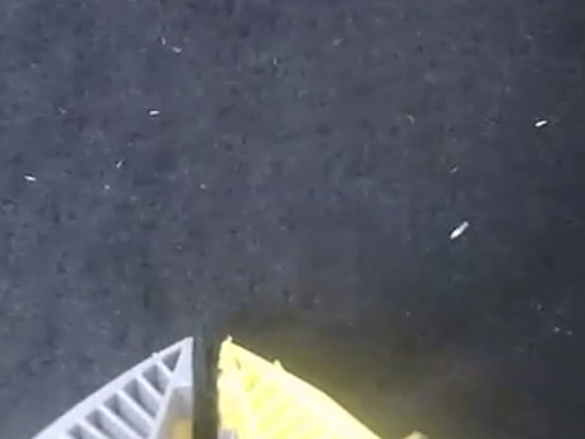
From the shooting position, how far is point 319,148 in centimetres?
14.2

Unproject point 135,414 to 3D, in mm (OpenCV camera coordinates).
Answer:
(-22, 28, 106)

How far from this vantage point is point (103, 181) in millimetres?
141

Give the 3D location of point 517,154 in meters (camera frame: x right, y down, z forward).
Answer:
(0.042, -0.012, 0.142)

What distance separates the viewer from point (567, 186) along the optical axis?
0.463 ft

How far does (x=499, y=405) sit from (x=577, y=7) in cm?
7.6

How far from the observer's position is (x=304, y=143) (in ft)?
0.467

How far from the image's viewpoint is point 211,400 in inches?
5.30

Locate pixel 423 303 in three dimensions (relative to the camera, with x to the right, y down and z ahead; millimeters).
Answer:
(24, 16, 139)

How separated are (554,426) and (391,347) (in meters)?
0.032

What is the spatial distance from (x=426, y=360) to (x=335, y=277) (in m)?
0.022

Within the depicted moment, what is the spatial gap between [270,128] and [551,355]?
0.066 metres

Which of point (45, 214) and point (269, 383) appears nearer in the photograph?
point (269, 383)

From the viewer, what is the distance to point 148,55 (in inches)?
5.67

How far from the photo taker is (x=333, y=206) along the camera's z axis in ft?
0.462

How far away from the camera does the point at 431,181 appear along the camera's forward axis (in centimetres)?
14.1

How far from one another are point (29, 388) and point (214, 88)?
0.065 meters

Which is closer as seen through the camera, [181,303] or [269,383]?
[269,383]

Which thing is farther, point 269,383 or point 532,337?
point 532,337

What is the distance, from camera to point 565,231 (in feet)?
0.461
